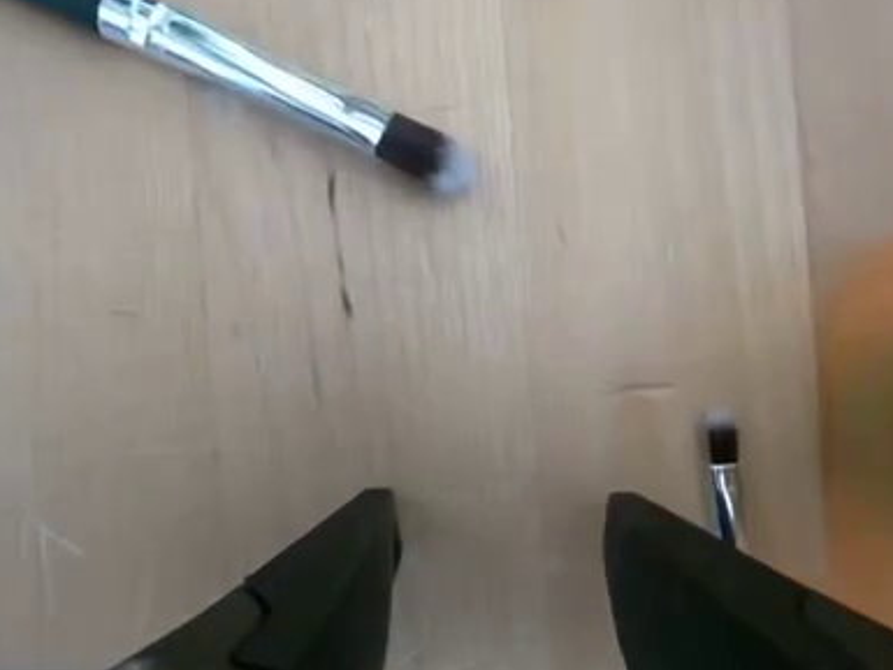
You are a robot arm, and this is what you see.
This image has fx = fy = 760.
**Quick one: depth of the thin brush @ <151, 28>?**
9.3 centimeters.

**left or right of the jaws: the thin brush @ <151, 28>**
Left.

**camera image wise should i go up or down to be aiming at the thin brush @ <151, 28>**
Up.

